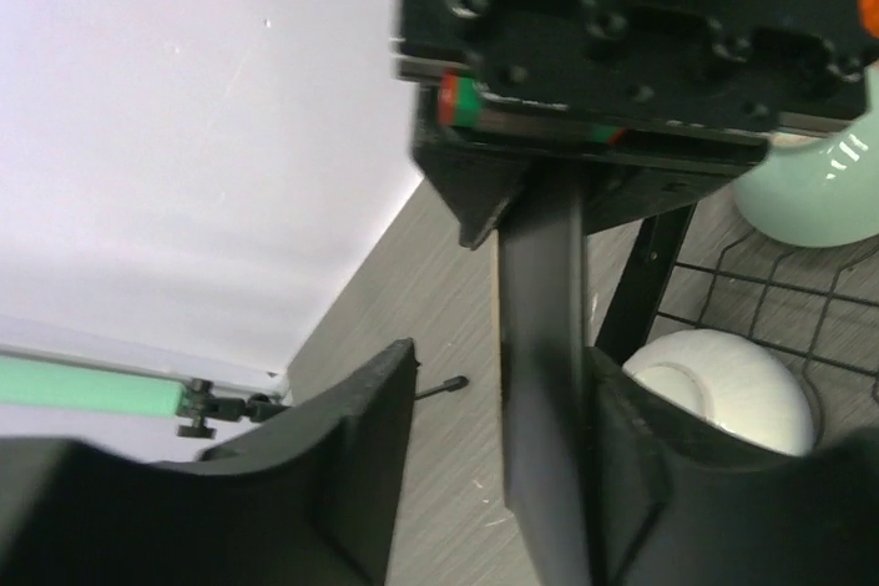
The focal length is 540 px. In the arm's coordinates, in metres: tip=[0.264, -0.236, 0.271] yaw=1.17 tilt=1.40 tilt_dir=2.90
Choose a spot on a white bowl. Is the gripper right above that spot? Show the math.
White bowl: at (706, 368)
Going straight down, the gripper lands at: (496, 356)
Gap right in the image: about -0.002 m
Gap up in the image: about 0.038 m (as if seen from straight overhead; perspective puts the point's pixel below the landing spot)
Image right, in the arm's axes = (cos(yaw), sin(yaw)) = (cos(1.17), sin(1.17)) = (0.390, 0.921)
Image up, in the arm's axes = (-sin(yaw), cos(yaw)) = (-0.921, 0.390)
Move = gap right * image right + gap up * image up = -0.002 * (0.390, 0.921) + 0.038 * (-0.921, 0.390) = (-0.036, 0.013) m
Goal = tip + move = (0.264, -0.236) + (-0.036, 0.013) = (0.228, -0.223) m
Distance to move = sqrt((-0.036)^2 + 0.013^2) = 0.038 m
Lined up (within 0.02 m)? 0.038 >= 0.02, so no
